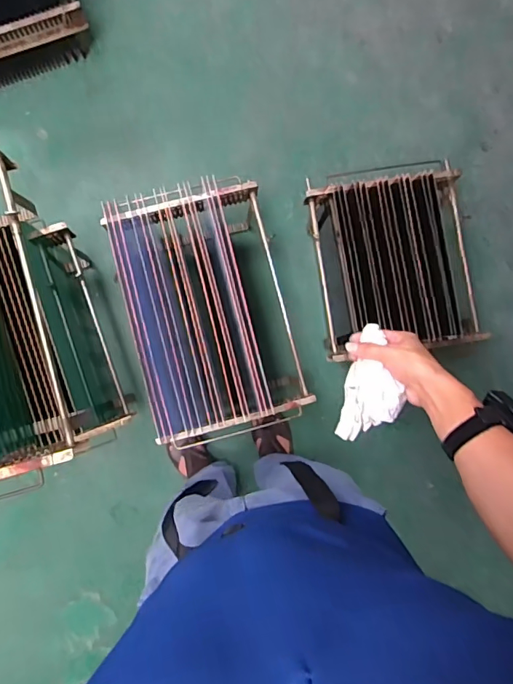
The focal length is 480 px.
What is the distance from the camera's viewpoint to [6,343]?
38.28 inches

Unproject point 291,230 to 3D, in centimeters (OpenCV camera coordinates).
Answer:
(10.7, -34.8, 147.4)

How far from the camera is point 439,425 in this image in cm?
55.9

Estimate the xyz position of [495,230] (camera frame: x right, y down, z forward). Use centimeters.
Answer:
(71.3, -33.6, 144.3)

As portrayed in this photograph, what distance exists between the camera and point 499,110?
1.50 meters

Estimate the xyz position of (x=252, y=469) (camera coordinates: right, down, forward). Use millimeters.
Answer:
(-12, 364, 1375)

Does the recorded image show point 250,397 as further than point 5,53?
No

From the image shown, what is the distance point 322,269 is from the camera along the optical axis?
1.28 m

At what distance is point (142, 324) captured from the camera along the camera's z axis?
1.03 m

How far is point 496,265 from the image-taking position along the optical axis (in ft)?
4.72

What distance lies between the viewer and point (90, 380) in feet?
4.02

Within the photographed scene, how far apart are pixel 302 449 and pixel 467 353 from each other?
56.5cm

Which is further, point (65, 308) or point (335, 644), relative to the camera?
point (65, 308)

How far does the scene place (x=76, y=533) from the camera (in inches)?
54.29

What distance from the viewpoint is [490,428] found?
0.51 metres

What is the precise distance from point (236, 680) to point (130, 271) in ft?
2.91

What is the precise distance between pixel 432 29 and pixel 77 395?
148.2 cm

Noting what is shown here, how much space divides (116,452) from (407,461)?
830 millimetres

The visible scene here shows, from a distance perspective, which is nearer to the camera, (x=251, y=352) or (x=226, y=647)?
(x=226, y=647)

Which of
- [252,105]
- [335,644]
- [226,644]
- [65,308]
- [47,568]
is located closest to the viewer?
[335,644]

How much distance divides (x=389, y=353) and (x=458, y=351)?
91.3 centimetres

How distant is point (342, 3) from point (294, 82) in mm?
280

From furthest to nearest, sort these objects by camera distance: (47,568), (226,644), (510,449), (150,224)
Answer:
(47,568)
(150,224)
(510,449)
(226,644)
